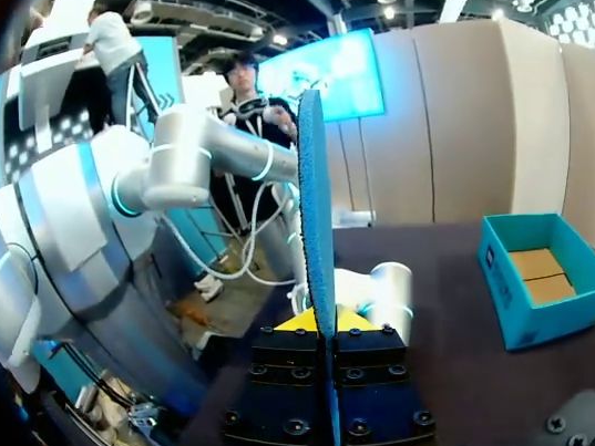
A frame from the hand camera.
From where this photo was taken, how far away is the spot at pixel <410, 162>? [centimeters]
170
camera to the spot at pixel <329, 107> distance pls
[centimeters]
152
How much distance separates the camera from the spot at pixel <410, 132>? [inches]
62
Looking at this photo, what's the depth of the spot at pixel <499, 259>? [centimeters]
40
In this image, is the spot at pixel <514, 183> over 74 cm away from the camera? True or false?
True.
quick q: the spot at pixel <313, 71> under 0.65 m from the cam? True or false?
False.
